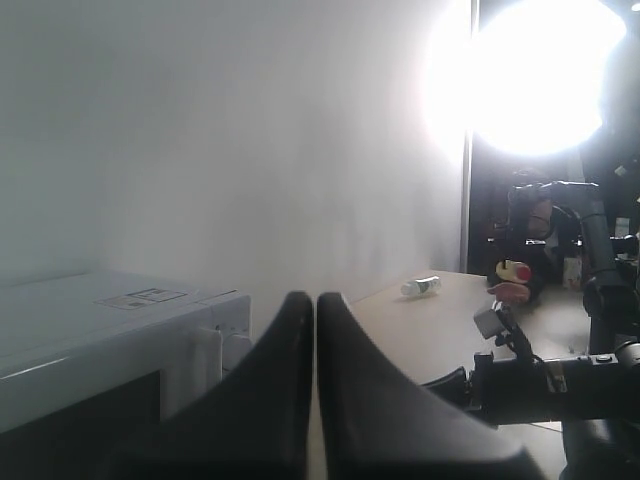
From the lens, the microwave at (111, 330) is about 0.5 m away.
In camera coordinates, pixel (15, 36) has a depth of 0.7 m.
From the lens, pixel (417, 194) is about 2.0 m away.
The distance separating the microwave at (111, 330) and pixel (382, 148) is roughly 1.3 m.
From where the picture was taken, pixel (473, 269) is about 2.6 m away.
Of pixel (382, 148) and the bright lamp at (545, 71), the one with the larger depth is the bright lamp at (545, 71).
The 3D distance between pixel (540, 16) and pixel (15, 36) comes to 2.2 m.
